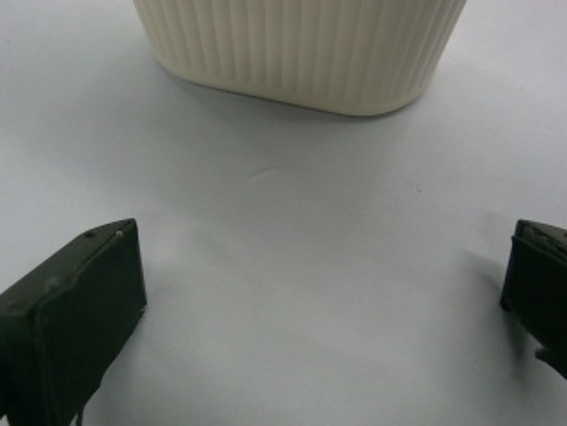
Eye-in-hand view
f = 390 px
Which would the camera see as farther away: point x=551, y=357 or point x=195, y=300? Answer: Point x=195, y=300 is farther.
Could you check if point x=296, y=384 is closer to the camera than 20 centimeters? Write 1 for yes and 0 for no. Answer: 1
I'd like the distance from the camera to point x=289, y=293. (Unit: cm) Answer: Its depth is about 9.9 centimeters.
What's the camera's distance to point x=245, y=359, in cm? Answer: It's about 9.3 centimeters away.
Does point x=454, y=300 lie beyond 5 centimeters of the camera? Write 1 for yes and 0 for no. Answer: 1
Work out how far point x=132, y=389 is from the camera's viewpoint. (Unit: cm) Answer: Close to 9.0 centimeters.
How long would a straight line from point x=289, y=293 to point x=454, y=300 be, in cm? Answer: I'd say 4.2 centimeters.
